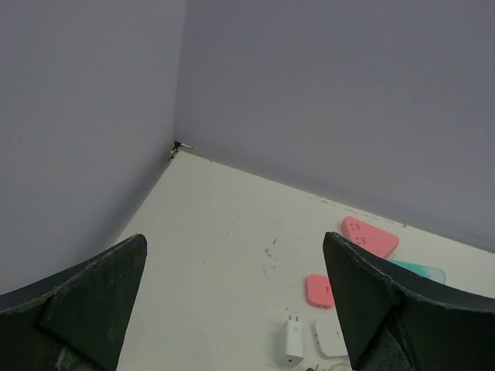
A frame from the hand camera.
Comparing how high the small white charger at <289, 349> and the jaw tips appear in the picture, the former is lower.
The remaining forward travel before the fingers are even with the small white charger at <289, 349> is 4 cm.
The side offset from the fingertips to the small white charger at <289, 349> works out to 7 cm right.
